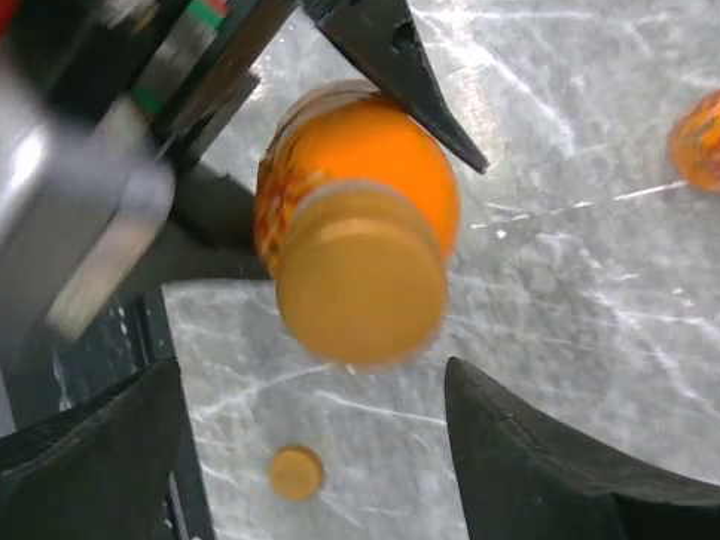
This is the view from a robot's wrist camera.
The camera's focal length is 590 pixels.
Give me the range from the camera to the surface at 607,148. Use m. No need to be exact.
The surface at 607,148 sits about 0.40m away.
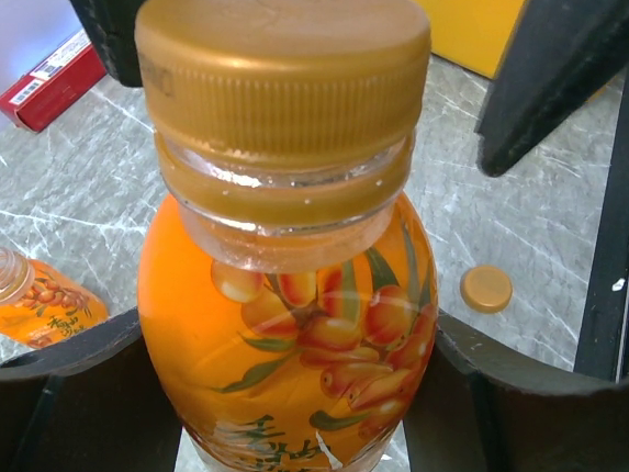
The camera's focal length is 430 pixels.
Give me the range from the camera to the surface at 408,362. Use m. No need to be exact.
The surface at 408,362 sits about 0.08m away.
